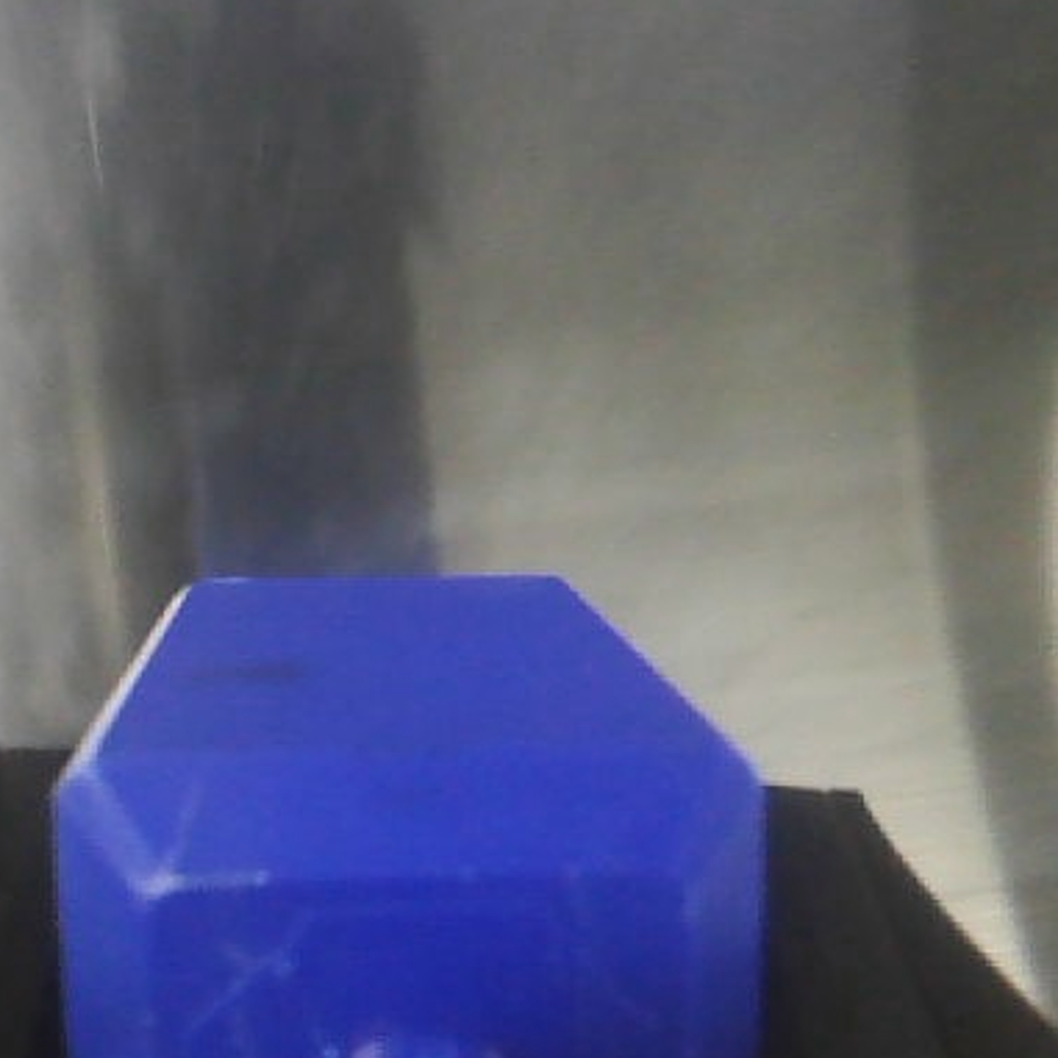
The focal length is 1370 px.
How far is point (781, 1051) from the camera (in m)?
0.082
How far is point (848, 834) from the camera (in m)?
0.099
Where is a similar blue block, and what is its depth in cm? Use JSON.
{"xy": [409, 862], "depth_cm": 7.7}
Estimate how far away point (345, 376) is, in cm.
20.2
